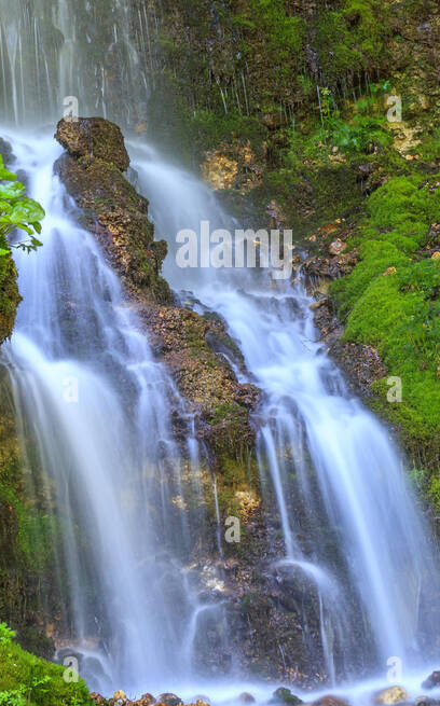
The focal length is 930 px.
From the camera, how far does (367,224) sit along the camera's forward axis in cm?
969

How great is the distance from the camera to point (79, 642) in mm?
5987

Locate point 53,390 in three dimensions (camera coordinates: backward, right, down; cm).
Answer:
(-675, -120, 27)

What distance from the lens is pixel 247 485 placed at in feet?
22.0

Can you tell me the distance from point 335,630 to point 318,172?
18.9 feet

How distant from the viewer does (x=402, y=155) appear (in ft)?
34.1

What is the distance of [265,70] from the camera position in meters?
11.2

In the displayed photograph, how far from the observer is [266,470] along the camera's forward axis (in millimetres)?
6844

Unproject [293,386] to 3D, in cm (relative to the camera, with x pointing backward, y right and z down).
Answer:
(-791, 63, 28)

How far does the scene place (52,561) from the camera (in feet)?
20.4

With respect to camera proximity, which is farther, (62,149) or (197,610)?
(62,149)

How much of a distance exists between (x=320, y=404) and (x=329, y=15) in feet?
19.1

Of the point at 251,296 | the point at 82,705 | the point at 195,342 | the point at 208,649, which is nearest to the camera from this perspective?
the point at 82,705

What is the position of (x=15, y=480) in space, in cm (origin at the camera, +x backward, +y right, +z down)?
(-625, -135, 84)

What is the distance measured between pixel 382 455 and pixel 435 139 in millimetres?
4661

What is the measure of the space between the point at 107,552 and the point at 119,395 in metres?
1.16

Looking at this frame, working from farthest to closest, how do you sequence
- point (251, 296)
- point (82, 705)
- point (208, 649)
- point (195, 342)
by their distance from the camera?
point (251, 296)
point (195, 342)
point (208, 649)
point (82, 705)

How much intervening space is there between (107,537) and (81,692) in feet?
6.39

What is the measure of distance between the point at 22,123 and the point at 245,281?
11.0ft

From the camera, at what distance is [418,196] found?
9.60 m

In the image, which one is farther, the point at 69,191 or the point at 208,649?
the point at 69,191

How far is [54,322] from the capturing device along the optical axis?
746 cm
